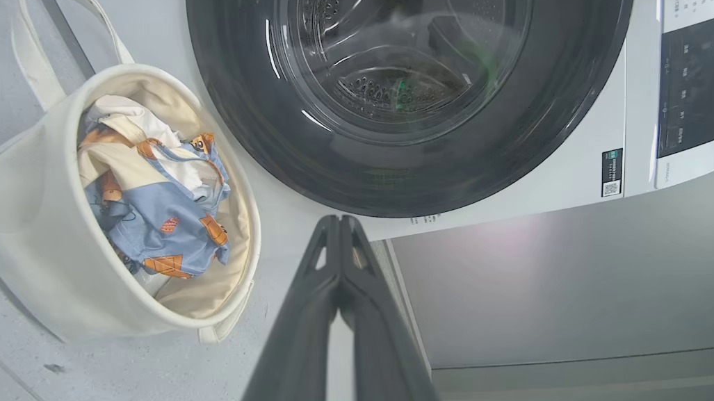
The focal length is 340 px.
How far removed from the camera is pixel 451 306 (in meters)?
1.835

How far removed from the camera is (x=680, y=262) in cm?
142.2

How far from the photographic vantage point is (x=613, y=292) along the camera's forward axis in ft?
5.162

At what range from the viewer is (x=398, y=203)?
0.472 m

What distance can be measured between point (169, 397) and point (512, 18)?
2.497 feet

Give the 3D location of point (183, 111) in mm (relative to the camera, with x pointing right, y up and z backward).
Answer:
(-239, 123, -452)

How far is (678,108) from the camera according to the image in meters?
0.403

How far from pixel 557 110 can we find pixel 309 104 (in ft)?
1.027

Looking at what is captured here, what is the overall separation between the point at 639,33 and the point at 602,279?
60.58 inches

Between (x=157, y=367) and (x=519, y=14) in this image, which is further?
(x=157, y=367)

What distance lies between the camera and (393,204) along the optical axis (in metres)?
0.475

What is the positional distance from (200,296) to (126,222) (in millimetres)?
138

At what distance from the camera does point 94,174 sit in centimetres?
32.2

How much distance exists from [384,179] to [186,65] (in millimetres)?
323

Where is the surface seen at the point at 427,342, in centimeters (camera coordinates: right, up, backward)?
(40.1, -81.2, -198.1)

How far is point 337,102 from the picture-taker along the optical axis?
0.479 metres

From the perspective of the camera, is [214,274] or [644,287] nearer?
[214,274]

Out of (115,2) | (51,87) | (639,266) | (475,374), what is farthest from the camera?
(475,374)

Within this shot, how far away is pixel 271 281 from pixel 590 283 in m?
1.477

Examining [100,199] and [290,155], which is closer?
[100,199]

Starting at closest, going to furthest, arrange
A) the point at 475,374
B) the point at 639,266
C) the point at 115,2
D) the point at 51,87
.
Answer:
the point at 51,87 < the point at 115,2 < the point at 639,266 < the point at 475,374

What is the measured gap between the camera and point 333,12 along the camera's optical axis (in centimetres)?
43.4

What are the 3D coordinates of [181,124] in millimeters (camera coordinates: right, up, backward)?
(-244, 106, -455)
